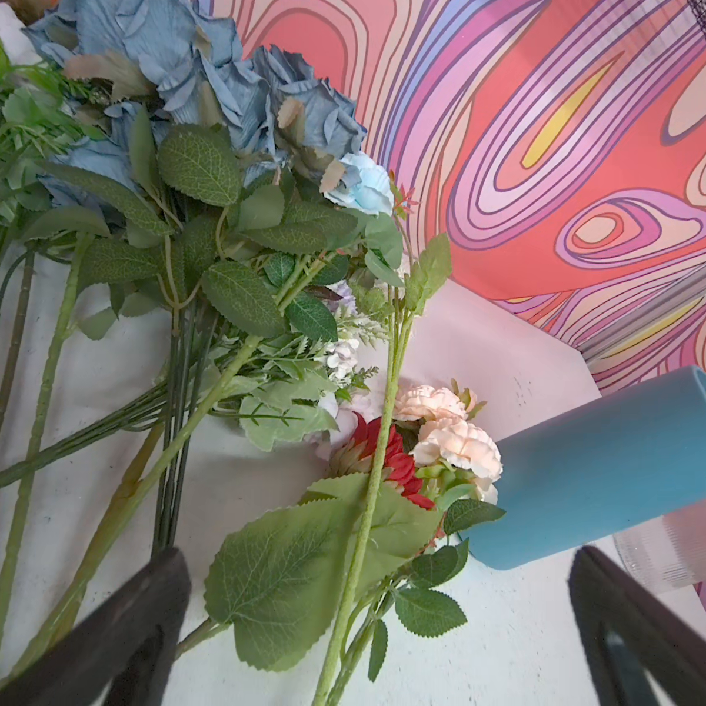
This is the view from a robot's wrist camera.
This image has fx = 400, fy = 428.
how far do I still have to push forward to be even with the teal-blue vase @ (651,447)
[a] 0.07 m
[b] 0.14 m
b
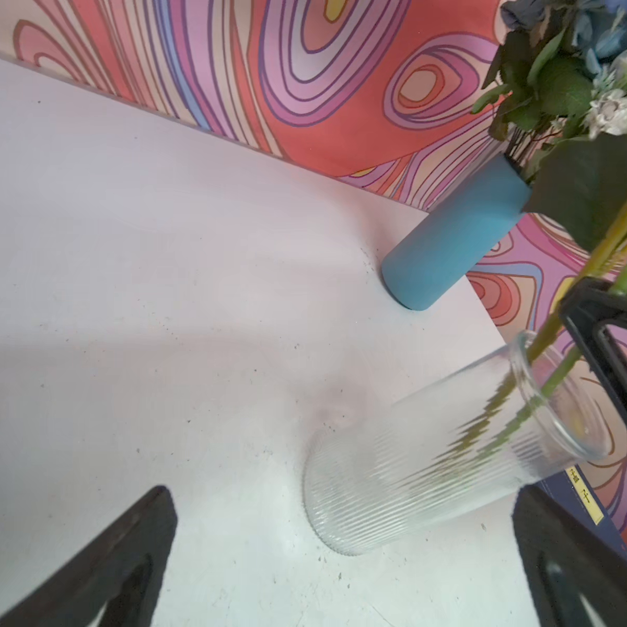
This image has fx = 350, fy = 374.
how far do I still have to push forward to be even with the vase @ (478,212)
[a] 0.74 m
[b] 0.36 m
b
